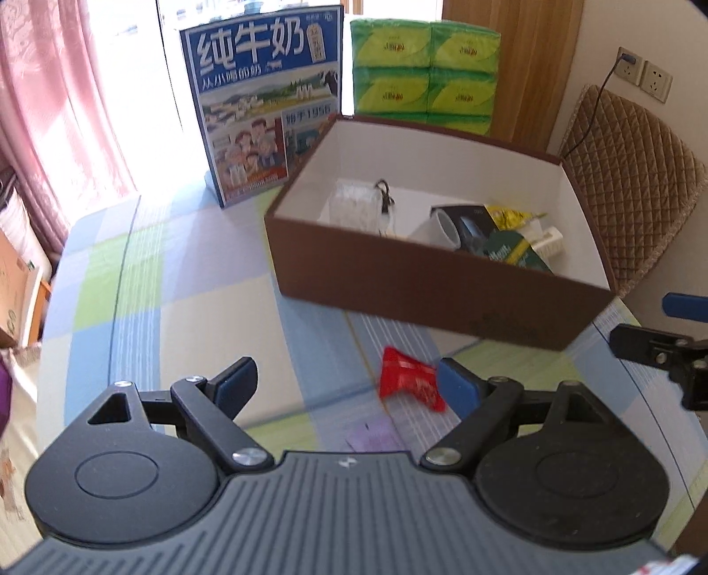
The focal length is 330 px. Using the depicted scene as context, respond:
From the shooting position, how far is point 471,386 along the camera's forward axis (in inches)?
3.89

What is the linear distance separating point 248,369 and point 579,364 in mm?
376

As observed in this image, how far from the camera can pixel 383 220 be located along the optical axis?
1.504 feet

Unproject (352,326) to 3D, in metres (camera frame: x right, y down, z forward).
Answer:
(0.005, 0.048, 0.356)

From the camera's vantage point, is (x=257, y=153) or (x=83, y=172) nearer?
(x=257, y=153)

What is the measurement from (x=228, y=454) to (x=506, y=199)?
518 millimetres

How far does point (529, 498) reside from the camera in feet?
0.14

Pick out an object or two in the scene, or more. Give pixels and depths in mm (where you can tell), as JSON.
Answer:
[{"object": "red wrapped candy", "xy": [409, 381], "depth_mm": 293}, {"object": "blue milk carton box", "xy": [266, 111], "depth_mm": 409}, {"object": "brown box", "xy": [398, 292], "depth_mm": 317}, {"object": "quilted brown chair", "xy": [633, 177]}]

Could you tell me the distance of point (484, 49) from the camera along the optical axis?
42.7 centimetres

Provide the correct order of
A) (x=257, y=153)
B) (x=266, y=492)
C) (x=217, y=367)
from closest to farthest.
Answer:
1. (x=266, y=492)
2. (x=217, y=367)
3. (x=257, y=153)

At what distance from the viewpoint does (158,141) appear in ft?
4.04

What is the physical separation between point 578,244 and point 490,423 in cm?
36.4

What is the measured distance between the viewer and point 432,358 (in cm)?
33.1

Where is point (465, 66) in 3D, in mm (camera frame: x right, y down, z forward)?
(203, -374, 453)

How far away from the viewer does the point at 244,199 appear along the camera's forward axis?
19.41 inches

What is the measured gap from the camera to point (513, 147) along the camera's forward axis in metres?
0.40

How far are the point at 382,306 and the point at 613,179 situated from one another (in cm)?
77.7
